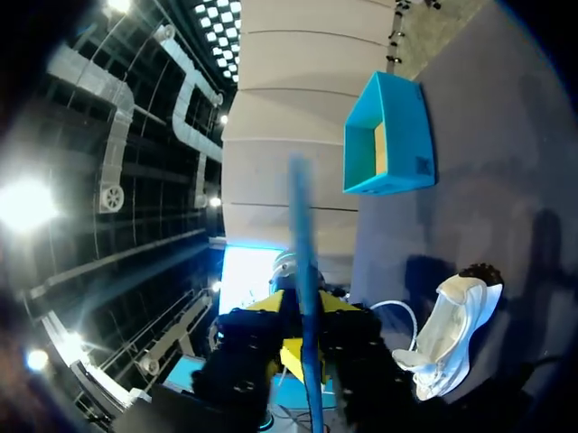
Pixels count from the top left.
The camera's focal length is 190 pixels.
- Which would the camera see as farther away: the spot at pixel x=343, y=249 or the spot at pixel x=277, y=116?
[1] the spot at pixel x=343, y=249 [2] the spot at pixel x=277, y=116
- 1
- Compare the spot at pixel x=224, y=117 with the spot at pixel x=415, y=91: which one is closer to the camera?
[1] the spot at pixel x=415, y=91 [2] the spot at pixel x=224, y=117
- 1
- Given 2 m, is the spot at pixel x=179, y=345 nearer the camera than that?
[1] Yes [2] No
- 2
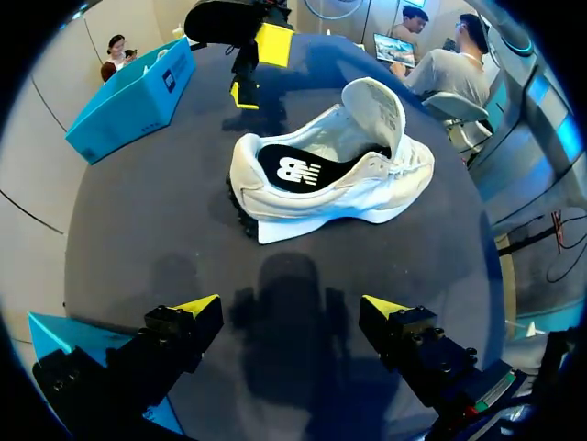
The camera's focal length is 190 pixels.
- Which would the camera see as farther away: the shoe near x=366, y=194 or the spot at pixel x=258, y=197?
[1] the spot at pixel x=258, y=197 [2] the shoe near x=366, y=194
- 2
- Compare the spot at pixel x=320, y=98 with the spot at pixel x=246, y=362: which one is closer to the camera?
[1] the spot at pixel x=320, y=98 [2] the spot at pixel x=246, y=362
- 2
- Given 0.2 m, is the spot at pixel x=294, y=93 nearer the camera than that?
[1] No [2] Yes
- 1
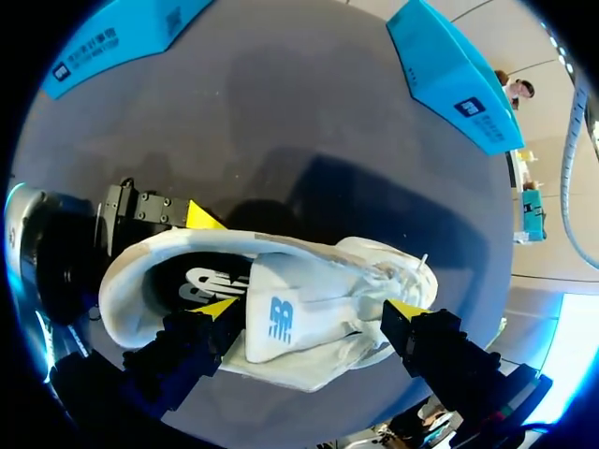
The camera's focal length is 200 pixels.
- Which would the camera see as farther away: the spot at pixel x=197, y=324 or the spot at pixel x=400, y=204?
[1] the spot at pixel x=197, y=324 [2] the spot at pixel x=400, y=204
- 2
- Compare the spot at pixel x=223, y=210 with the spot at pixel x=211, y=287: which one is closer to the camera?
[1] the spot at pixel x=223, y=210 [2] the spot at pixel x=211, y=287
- 2
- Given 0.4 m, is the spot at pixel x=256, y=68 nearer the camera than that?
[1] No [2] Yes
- 2
